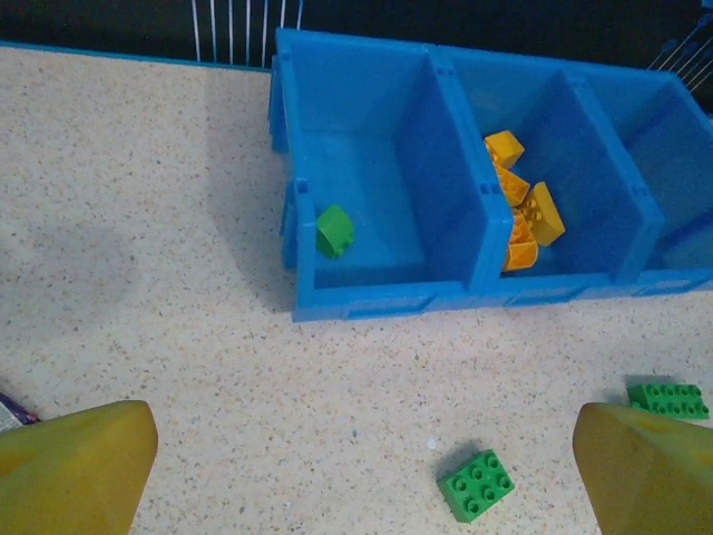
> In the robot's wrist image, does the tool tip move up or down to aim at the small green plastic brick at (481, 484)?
Down.
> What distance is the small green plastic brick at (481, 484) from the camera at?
Around 322 mm.
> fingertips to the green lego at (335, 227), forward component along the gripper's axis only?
Around 292 mm.
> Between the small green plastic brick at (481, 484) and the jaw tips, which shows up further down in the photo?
The small green plastic brick at (481, 484).
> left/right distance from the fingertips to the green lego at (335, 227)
25 mm left.
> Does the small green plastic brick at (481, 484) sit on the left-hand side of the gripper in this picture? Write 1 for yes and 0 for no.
0
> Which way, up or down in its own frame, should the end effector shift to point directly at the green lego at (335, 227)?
Down.
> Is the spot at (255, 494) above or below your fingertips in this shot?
Below.
